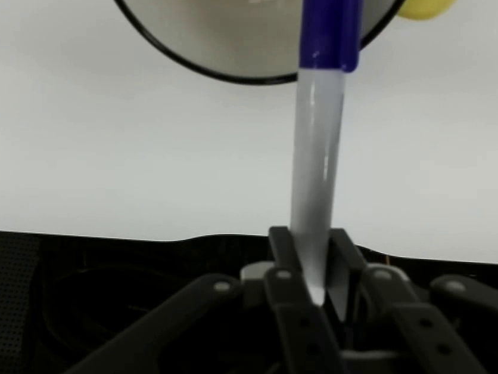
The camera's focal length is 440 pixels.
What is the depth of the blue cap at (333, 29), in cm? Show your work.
Actual span ≈ 1.8 cm
Edges: (301, 27), (359, 31)
Span in the image = √((359 - 301)² + (31 - 27)²) = 58 px
Depth = focal length · actual span / span in the image = 440 · 1.8 / 58 = 13.7 cm
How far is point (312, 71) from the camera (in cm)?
13.8
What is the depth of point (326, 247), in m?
0.161
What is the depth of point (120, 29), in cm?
25.9
